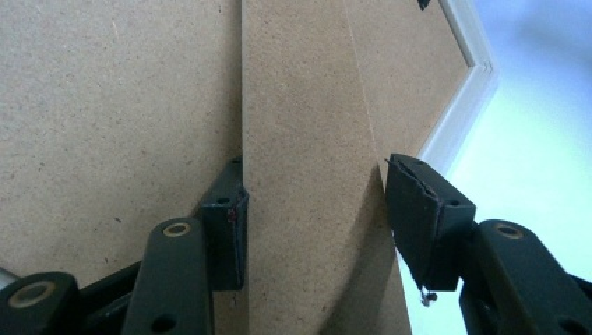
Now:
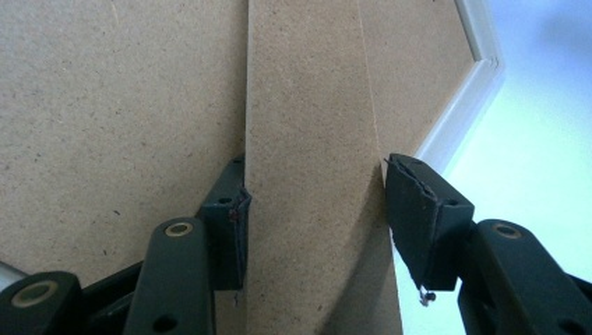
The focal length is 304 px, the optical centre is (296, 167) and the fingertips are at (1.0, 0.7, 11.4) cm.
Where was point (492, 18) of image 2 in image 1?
[481, 24]
